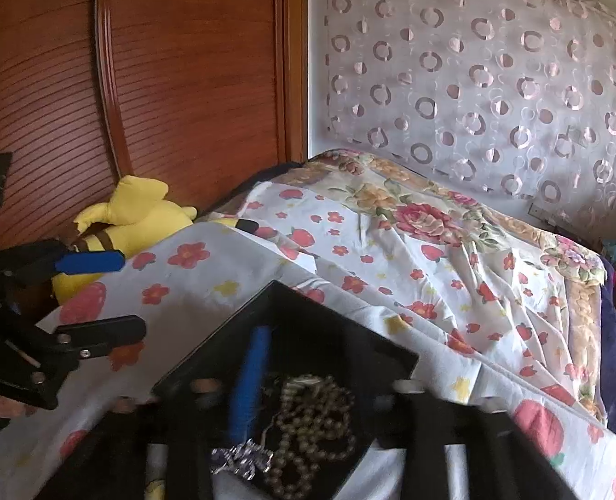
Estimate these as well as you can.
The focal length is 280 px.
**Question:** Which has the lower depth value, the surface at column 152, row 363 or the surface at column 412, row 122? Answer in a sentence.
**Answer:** Comparing the surface at column 152, row 363 and the surface at column 412, row 122, the smaller distance from the camera belongs to the surface at column 152, row 363.

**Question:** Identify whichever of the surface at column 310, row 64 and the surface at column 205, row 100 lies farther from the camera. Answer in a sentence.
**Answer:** Measured from the camera, the farther of the surface at column 310, row 64 and the surface at column 205, row 100 is the surface at column 310, row 64.

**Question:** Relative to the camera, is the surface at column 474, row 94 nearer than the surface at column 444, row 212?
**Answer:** No.

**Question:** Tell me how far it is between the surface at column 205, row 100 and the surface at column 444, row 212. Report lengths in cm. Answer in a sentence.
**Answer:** In the real scene, the surface at column 205, row 100 and the surface at column 444, row 212 are separated by 93.4 centimetres, point to point.

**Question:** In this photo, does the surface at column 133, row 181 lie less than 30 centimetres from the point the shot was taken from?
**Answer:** No.

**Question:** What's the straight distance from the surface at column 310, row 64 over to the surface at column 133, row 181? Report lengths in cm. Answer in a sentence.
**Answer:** A straight line from the surface at column 310, row 64 to the surface at column 133, row 181 would be 186.3 centimetres long.

